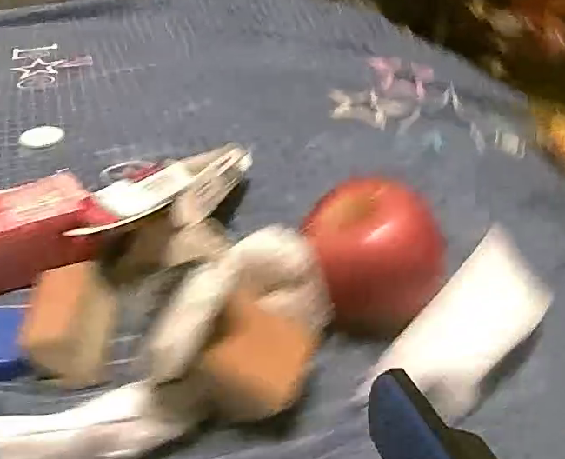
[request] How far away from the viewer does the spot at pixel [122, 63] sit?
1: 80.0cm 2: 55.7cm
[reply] 2: 55.7cm
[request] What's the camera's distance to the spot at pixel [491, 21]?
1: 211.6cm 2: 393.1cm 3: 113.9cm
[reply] 3: 113.9cm
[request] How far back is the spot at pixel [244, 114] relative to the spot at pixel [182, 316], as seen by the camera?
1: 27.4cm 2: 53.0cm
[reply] 1: 27.4cm
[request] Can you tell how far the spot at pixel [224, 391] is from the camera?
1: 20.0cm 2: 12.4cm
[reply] 1: 20.0cm
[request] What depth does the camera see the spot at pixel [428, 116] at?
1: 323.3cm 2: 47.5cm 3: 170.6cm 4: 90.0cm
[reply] 2: 47.5cm
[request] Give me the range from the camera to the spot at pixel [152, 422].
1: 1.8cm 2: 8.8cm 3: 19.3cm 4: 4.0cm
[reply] 3: 19.3cm
